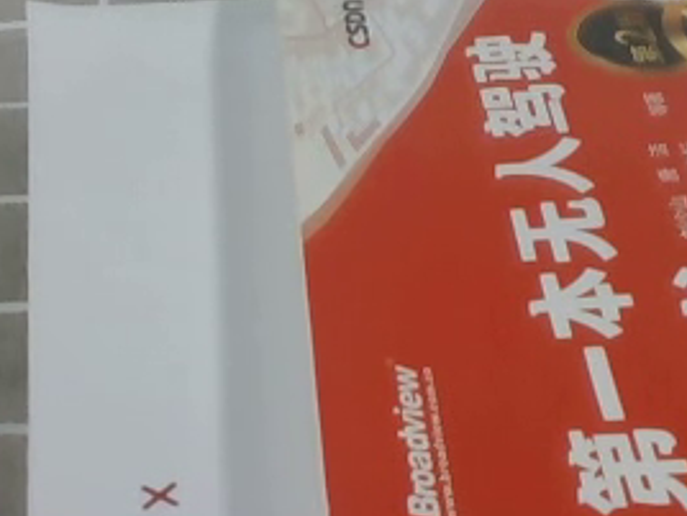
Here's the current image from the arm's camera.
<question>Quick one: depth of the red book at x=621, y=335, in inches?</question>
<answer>10.2 inches</answer>
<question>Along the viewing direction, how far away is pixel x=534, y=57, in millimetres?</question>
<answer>320 millimetres</answer>
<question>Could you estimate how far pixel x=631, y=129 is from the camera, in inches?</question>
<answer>11.8 inches</answer>
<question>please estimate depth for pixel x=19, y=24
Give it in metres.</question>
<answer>0.415 metres</answer>
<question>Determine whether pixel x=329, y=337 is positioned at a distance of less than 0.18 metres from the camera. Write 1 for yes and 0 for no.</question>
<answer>0</answer>
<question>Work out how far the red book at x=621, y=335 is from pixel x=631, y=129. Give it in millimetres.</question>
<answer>57 millimetres</answer>
